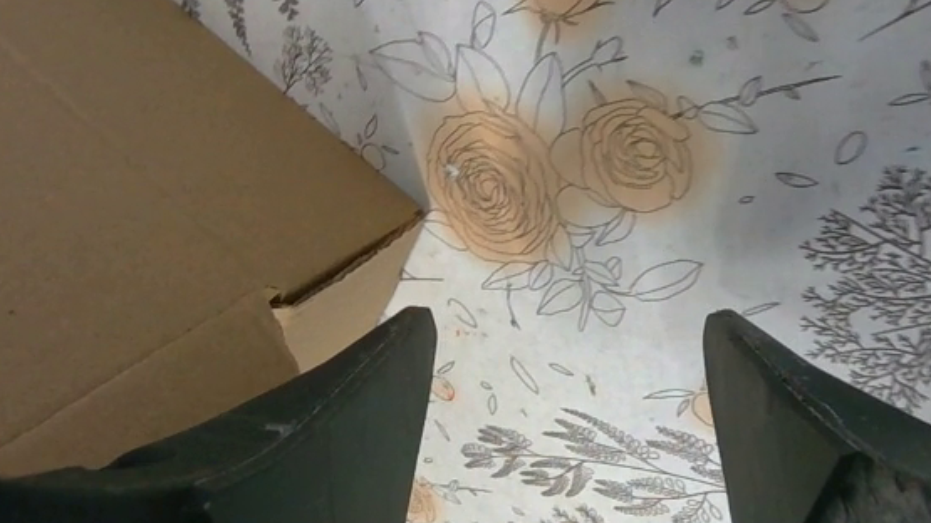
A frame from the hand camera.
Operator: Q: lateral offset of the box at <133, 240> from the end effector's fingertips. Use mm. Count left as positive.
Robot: 77
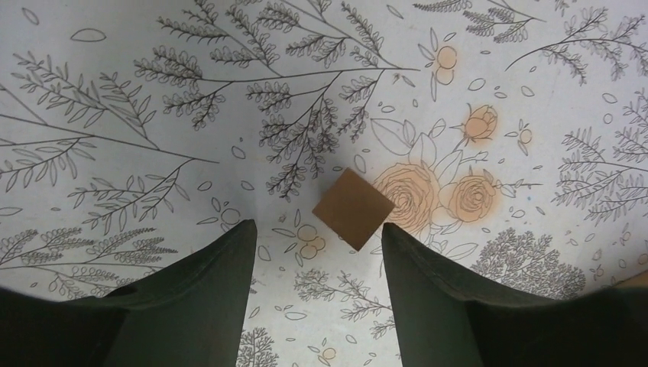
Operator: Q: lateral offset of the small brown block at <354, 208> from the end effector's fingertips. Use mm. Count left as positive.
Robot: -15
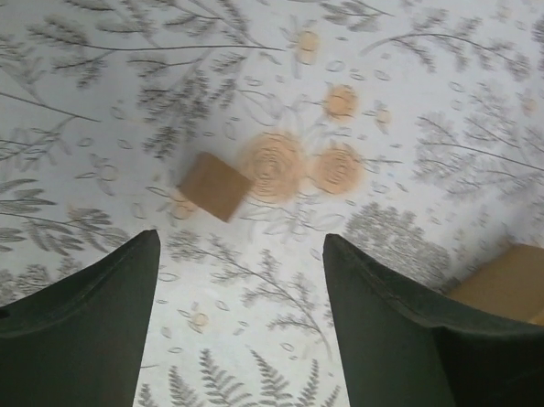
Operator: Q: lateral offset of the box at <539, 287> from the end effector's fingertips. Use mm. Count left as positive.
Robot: -179
